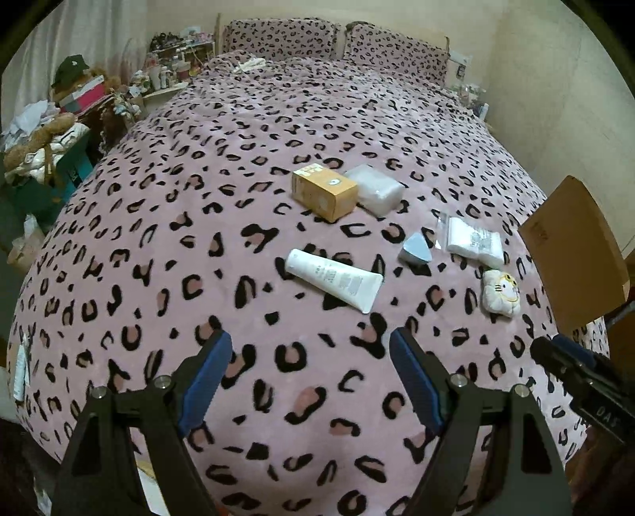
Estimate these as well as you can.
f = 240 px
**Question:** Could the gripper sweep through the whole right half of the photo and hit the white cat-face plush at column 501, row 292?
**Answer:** Yes

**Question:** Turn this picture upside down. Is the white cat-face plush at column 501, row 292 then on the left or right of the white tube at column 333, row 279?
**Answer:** Left

